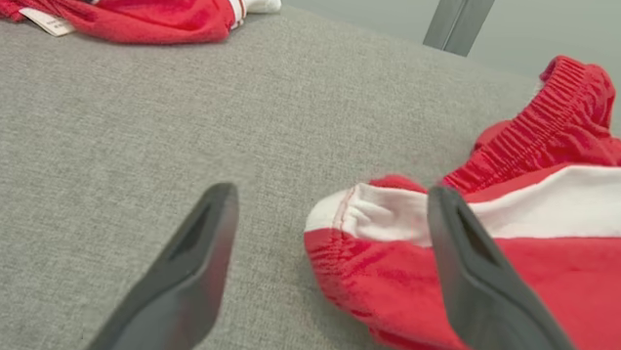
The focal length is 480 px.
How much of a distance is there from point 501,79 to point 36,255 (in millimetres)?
346

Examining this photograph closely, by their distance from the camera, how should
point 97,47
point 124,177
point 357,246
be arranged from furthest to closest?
1. point 97,47
2. point 124,177
3. point 357,246

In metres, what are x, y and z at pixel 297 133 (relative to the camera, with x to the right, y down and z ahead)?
(-0.007, -0.022, 0.255)

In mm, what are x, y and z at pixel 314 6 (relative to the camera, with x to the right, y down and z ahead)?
(7, -253, 713)

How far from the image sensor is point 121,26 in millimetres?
281

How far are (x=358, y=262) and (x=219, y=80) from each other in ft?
0.530

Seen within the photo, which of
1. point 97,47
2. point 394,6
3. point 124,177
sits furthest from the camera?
point 394,6

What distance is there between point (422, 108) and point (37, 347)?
0.241m

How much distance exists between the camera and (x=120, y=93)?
0.251 meters

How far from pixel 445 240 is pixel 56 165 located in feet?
0.581

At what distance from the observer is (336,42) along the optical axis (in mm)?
363

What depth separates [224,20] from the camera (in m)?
0.311

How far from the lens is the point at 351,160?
9.71 inches

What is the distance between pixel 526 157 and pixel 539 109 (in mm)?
23

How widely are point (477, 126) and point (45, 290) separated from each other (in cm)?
25.1

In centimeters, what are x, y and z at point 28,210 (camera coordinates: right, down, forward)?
(-11.0, 1.4, 18.6)

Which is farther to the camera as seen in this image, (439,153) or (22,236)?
(439,153)

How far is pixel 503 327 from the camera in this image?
7.3 cm

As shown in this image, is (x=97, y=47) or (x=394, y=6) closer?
(x=97, y=47)

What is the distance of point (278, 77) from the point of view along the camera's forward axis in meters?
0.294

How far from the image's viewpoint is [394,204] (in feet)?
0.542

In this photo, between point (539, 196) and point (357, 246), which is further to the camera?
point (539, 196)

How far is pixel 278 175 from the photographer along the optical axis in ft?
0.746
